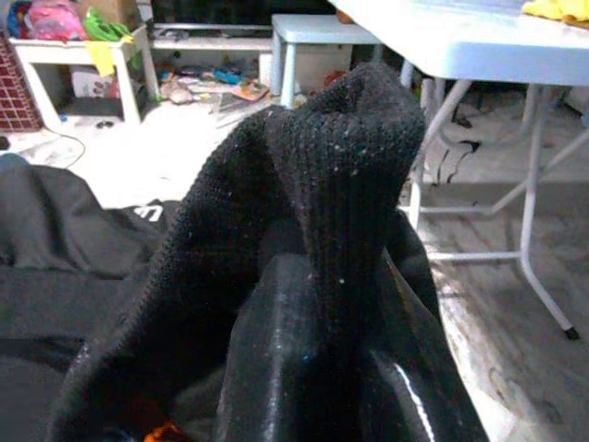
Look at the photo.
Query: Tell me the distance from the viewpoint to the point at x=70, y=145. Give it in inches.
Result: Approximately 60.0 in
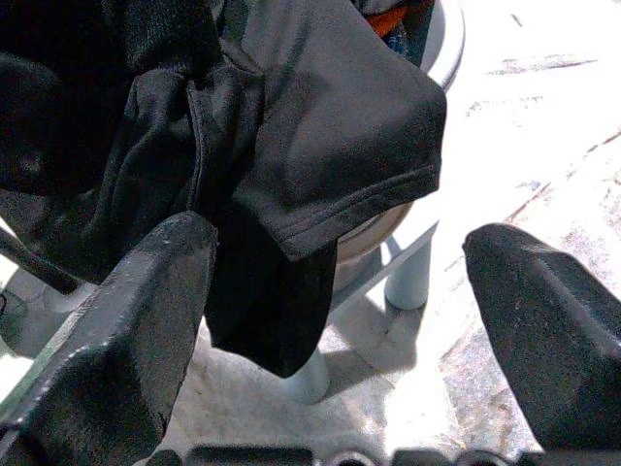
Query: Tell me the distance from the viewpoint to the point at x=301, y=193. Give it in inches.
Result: Approximately 7.8 in
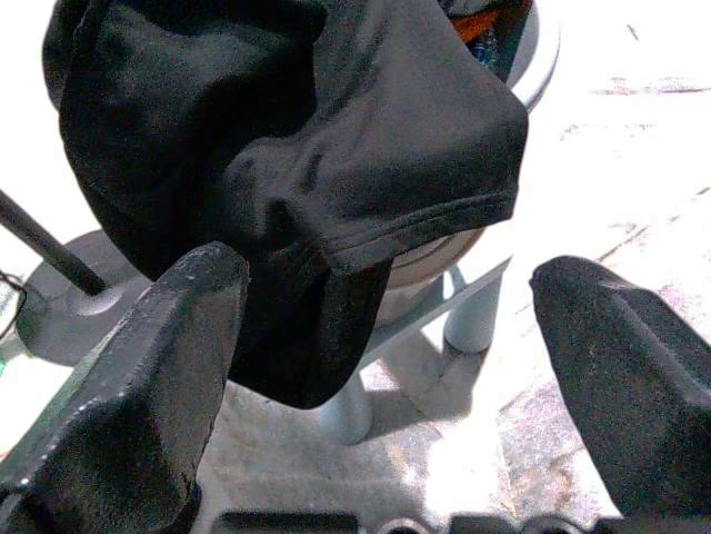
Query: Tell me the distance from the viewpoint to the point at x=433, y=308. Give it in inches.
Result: Approximately 19.9 in
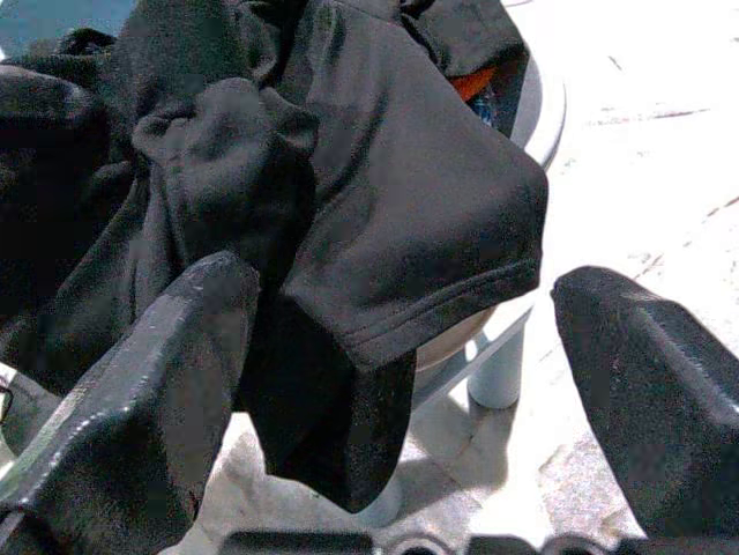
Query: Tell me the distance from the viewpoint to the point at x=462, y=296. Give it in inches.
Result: Approximately 8.3 in
